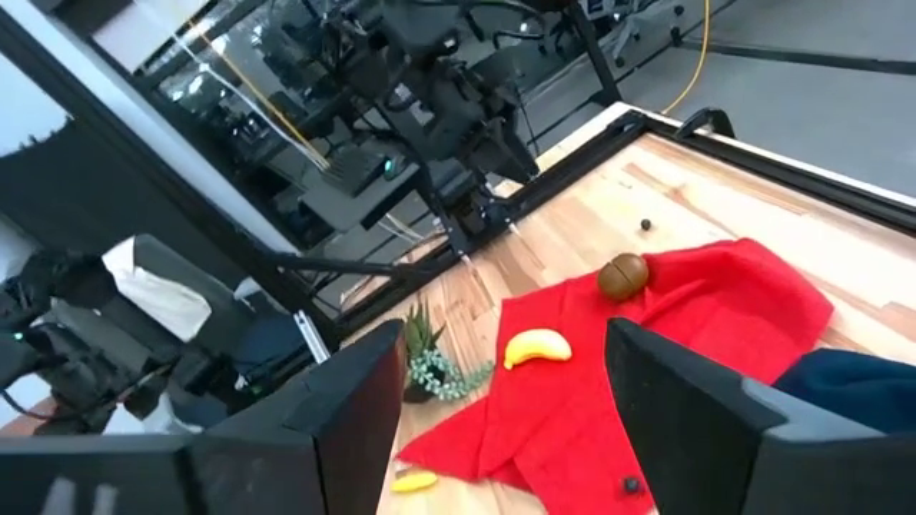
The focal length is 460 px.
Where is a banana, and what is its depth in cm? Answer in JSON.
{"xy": [538, 342], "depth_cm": 59.0}
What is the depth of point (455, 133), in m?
0.485
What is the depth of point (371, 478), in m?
0.081
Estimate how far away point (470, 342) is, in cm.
70.8
